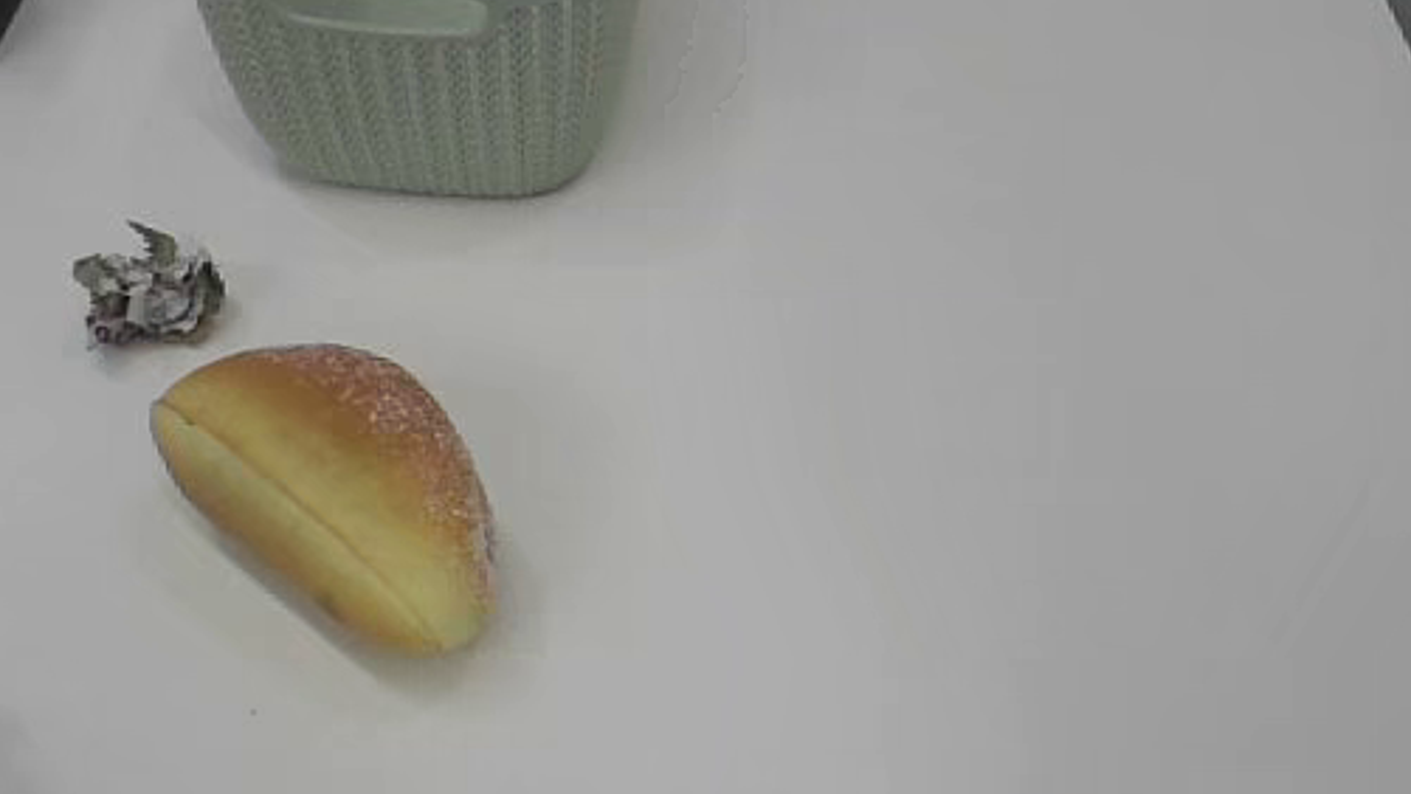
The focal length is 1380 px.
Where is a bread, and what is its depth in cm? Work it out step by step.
Pixel: (330, 491)
Endpoints: (209, 364), (494, 599)
Size in the image = √((494 - 209)² + (599 - 364)²) = 369 px
Real size ≈ 10.3 cm
Distance from the camera = focal length × real size / size in the image = 1380 × 10.3 / 369 = 38.5 cm
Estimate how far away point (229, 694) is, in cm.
38.9
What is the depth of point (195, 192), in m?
0.518
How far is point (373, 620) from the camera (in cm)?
36.4
